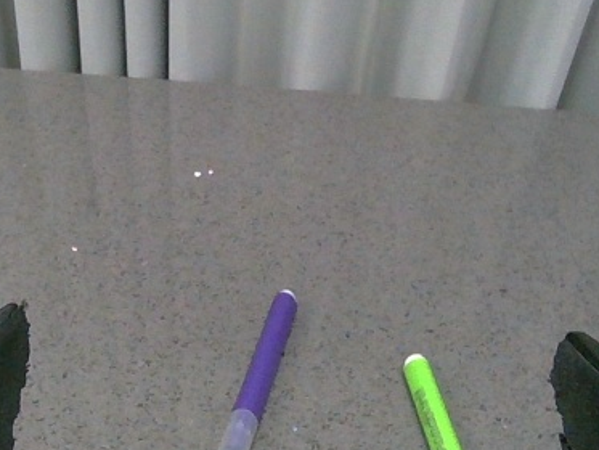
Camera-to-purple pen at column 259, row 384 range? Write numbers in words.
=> Thirty-five centimetres
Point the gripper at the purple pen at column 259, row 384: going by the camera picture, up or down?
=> Down
